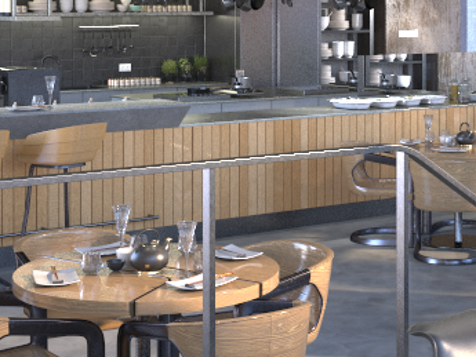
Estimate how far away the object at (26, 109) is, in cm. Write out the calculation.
Endpoints: (7, 108), (51, 109)
Actual size: about 31.5 cm
Size in the image = sqrt((51 - 7)^2 + (109 - 108)^2) = 44 px
Focal length: about 1220 px
Depth = focal length * actual size / size in the image = 1220 * 31.5 / 44 = 873.4 cm
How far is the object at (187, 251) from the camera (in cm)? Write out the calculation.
Endpoints: (186, 220), (186, 275)
Actual size: about 22.3 cm
Size in the image = 275 - 220 = 55 px
Depth = focal length * actual size / size in the image = 1220 * 22.3 / 55 = 494.7 cm
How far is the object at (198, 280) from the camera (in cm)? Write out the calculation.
Endpoints: (168, 286), (235, 276)
Actual size: about 26.9 cm
Size in the image = sqrt((235 - 168)^2 + (286 - 276)^2) = 68 px
Depth = focal length * actual size / size in the image = 1220 * 26.9 / 68 = 482.6 cm
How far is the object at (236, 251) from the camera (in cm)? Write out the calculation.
Endpoints: (215, 253), (262, 253)
Actual size: about 20.8 cm
Size in the image = 262 - 215 = 47 px
Depth = focal length * actual size / size in the image = 1220 * 20.8 / 47 = 539.9 cm
